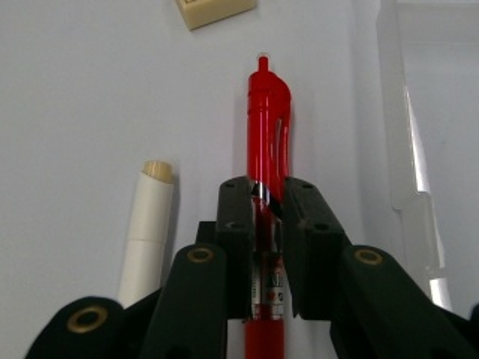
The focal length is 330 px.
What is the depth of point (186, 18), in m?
0.140
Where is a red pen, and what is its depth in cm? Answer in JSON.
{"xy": [270, 93], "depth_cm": 10.0}
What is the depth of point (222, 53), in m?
0.141
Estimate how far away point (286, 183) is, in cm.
9.1
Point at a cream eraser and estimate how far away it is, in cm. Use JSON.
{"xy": [196, 18], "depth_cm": 14.1}
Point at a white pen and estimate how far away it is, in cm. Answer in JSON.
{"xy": [154, 187], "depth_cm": 11.0}
